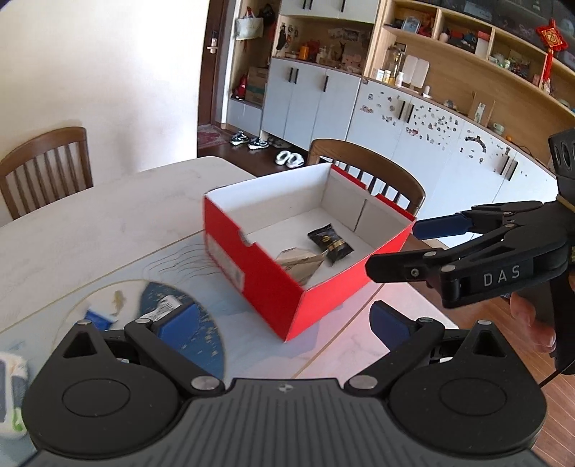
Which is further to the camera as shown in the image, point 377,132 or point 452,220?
point 377,132

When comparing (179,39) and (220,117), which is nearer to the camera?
(179,39)

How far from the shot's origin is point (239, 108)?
279.8cm

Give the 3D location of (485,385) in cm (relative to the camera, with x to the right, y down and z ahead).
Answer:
(5.1, 3.7, 4.6)

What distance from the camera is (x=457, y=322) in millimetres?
1348

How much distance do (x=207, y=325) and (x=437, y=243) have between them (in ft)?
6.465

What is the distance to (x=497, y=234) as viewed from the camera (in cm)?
11.9

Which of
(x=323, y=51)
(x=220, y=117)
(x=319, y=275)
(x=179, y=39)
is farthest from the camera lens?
(x=220, y=117)

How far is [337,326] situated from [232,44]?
3137 millimetres

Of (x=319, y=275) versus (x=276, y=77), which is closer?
(x=319, y=275)

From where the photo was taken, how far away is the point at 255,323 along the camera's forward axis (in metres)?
0.349

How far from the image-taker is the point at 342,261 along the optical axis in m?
0.467

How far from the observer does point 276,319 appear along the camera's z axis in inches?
12.73

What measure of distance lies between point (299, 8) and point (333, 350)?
2.617 metres

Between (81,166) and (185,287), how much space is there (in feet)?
3.253

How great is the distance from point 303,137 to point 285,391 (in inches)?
98.20

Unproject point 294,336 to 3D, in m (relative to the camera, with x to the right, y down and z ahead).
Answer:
(0.012, 0.128, 0.336)

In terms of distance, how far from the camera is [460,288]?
104 mm

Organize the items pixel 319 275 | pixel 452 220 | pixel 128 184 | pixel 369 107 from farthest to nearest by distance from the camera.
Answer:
pixel 369 107, pixel 128 184, pixel 319 275, pixel 452 220

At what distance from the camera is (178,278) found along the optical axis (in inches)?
15.04

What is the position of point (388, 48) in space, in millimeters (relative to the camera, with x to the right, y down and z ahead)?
(843, -1544, 1658)

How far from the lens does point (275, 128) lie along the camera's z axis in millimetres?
2541

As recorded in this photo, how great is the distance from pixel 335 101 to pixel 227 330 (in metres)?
2.109
